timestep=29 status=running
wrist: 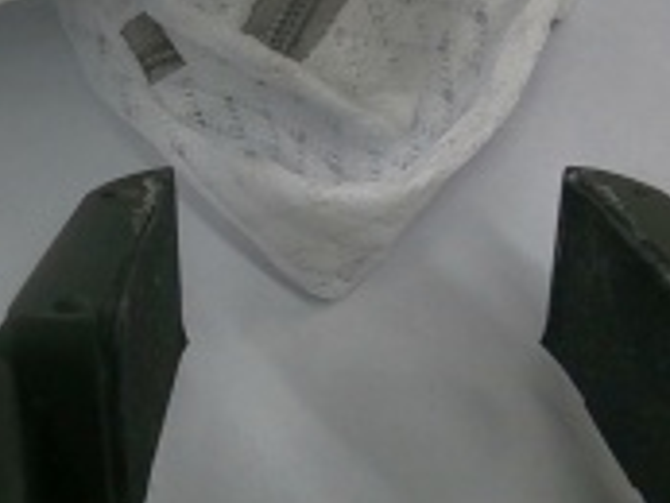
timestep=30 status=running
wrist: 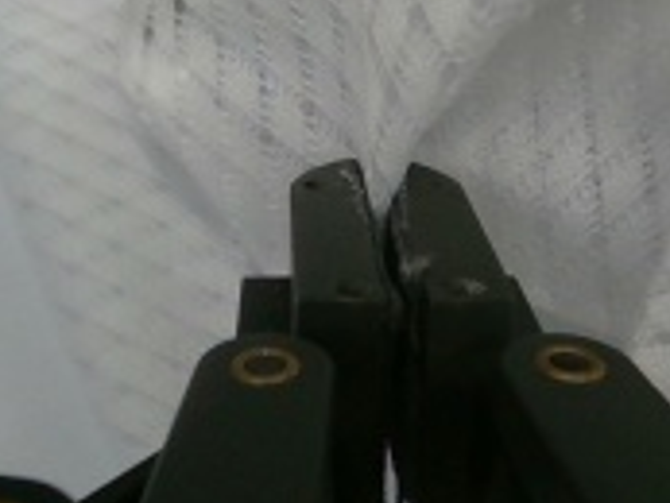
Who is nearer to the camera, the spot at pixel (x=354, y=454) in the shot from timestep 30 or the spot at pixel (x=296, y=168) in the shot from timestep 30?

Looks like the spot at pixel (x=354, y=454) in the shot from timestep 30.

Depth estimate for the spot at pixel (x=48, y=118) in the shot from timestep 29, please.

15 cm, roughly.

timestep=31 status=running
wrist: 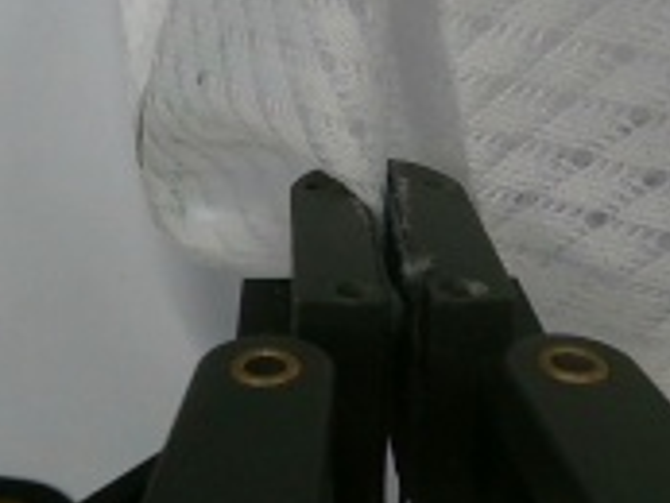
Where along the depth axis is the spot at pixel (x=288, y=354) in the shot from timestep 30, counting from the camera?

The depth is 7 cm.

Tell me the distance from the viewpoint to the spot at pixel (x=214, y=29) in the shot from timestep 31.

Roughly 13 cm.

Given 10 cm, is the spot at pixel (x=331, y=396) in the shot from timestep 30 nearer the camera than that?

yes

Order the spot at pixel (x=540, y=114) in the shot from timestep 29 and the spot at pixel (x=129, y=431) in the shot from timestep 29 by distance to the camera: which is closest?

The spot at pixel (x=129, y=431) in the shot from timestep 29 is closest.

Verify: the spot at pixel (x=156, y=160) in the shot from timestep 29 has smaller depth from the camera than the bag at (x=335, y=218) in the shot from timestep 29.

no

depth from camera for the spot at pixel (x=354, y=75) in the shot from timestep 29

Roughly 11 cm.

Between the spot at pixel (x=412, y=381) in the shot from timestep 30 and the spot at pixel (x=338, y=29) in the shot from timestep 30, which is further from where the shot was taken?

That would be the spot at pixel (x=338, y=29) in the shot from timestep 30.

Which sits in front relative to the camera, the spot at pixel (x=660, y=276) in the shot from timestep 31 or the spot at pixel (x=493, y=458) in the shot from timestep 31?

Pretty sure it's the spot at pixel (x=493, y=458) in the shot from timestep 31.

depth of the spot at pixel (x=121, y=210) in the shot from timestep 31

Close to 20 cm.

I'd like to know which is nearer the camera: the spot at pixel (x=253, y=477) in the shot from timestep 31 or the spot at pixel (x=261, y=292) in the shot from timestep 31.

That's the spot at pixel (x=253, y=477) in the shot from timestep 31.

